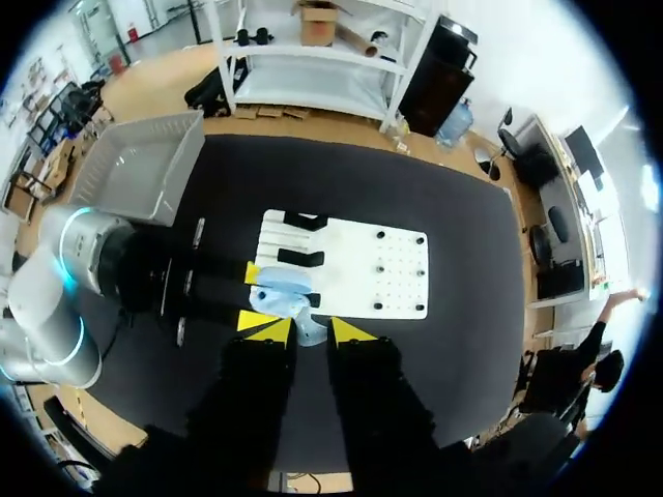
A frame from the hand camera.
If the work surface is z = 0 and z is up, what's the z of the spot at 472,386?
Its height is 0 millimetres.
